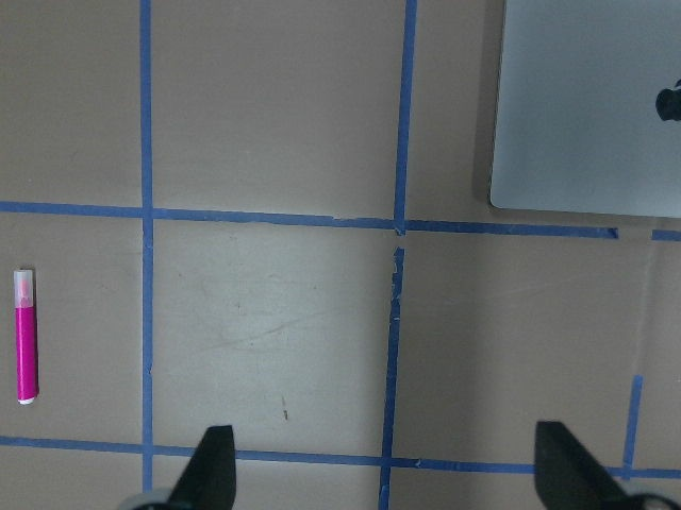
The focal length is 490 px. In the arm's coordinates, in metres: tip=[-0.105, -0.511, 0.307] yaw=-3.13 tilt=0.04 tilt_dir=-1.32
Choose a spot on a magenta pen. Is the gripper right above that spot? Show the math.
Magenta pen: pixel (25, 307)
Where the gripper would land: (361, 290)
Offset right in the picture ≈ -0.326 m
Offset up in the picture ≈ -0.008 m
Picture right, in the arm's axes = (cos(yaw), sin(yaw)) = (cos(-3.13), sin(-3.13)) = (-1.000, -0.012)
Picture up, in the arm's axes = (-sin(yaw), cos(yaw)) = (0.012, -1.000)
Move = offset right · picture right + offset up · picture up = -0.326 · (-1.000, -0.012) + (-0.008) · (0.012, -1.000) = (0.326, 0.012) m
New position = tip + move = (-0.105, -0.511) + (0.326, 0.012) = (0.221, -0.499) m
Length of the move = √(0.326² + 0.012²) = 0.326 m
Lined up (within 0.02 m)? 0.326 ≥ 0.02, so no
